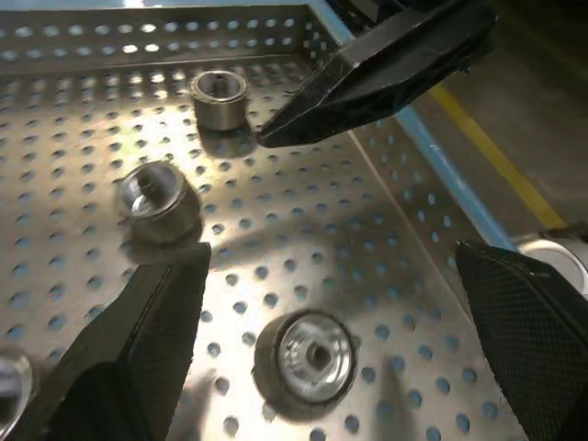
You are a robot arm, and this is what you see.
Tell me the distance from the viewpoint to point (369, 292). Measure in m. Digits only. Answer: 0.174
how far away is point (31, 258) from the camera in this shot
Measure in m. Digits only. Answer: 0.158
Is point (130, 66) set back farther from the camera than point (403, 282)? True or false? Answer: True.
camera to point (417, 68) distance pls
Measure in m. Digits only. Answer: 0.117
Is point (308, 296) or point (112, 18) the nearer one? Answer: point (308, 296)
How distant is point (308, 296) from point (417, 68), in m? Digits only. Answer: 0.105
